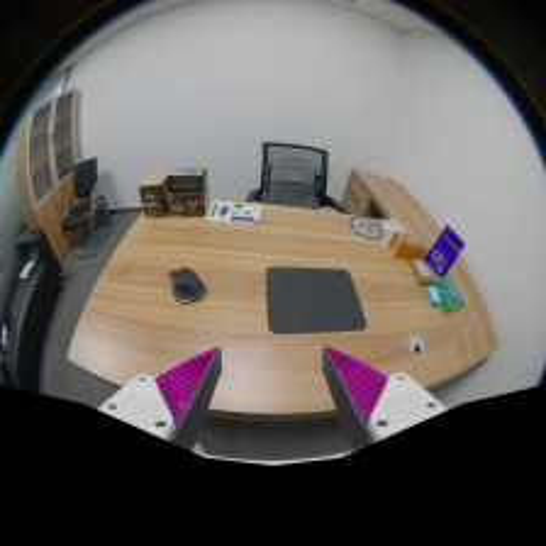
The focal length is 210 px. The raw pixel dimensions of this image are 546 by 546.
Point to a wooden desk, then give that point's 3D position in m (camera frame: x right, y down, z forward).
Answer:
(244,257), at (-0.084, -0.044, 0.626)

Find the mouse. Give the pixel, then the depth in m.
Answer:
(186, 286), 0.486 m

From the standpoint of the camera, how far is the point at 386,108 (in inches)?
48.82

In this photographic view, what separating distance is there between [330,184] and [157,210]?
1632 millimetres

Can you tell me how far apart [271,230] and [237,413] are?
575mm

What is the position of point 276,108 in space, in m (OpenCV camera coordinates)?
(0.027, -1.327, 1.348)

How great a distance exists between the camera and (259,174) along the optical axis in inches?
70.38

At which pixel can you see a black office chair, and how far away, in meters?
[293,171], 1.115 meters

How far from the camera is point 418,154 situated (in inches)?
46.32

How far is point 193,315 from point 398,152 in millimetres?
1996

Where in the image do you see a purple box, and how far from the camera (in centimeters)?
[444, 247], 64.1 centimeters

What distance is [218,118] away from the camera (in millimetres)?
1386

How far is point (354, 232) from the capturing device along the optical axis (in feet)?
2.614

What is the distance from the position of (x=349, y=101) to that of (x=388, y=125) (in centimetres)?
43.4

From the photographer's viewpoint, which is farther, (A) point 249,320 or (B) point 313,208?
(B) point 313,208

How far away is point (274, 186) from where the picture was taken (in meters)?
1.122

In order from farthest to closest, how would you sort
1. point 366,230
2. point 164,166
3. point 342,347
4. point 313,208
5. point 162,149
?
point 164,166, point 162,149, point 313,208, point 366,230, point 342,347

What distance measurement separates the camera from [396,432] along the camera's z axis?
2.05 inches

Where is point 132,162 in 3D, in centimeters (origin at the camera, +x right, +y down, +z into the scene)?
(-140.0, -109.6, 155.2)

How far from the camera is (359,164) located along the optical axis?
168.6 centimetres

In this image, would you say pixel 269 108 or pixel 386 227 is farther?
pixel 269 108
